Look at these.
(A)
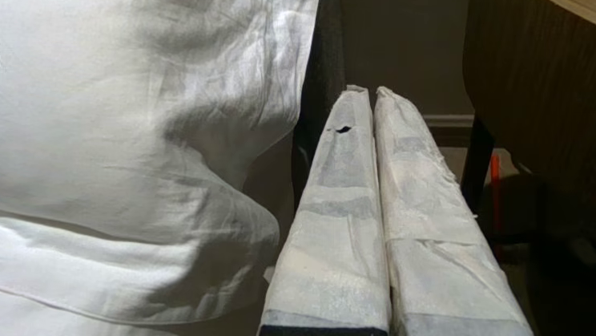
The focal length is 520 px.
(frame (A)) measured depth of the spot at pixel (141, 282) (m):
0.262
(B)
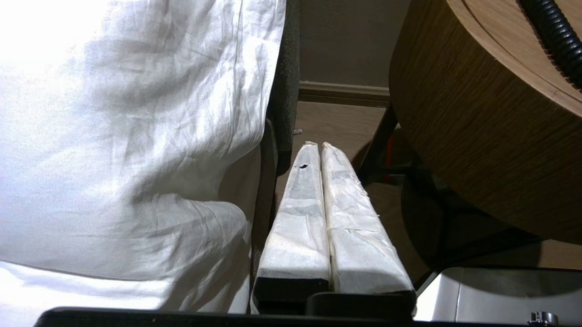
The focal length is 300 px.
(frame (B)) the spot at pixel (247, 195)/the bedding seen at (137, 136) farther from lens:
spot at pixel (247, 195)
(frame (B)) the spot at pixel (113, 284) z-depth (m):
0.170
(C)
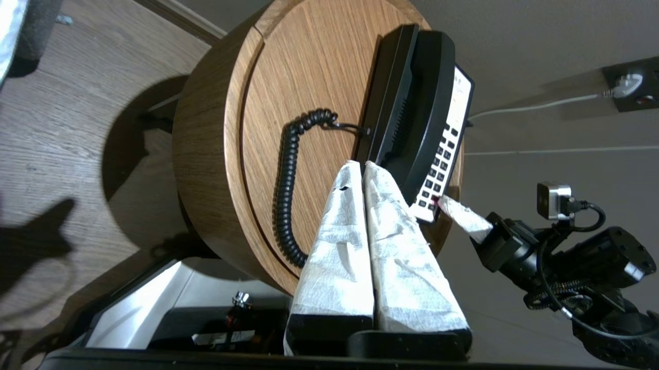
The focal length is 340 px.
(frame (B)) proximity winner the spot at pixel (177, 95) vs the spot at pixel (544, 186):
spot at pixel (177, 95)
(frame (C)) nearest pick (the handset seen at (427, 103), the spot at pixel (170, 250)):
handset seen at (427, 103)
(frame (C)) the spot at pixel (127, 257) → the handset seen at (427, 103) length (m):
0.834
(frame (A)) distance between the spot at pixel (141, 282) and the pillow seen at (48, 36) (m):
0.131
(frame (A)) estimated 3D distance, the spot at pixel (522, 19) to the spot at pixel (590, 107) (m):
0.080
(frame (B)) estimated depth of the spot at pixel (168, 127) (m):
0.176
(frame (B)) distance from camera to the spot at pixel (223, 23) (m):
0.225
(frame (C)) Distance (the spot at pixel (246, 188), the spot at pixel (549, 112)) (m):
0.823
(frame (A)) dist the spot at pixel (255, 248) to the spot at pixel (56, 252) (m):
0.114
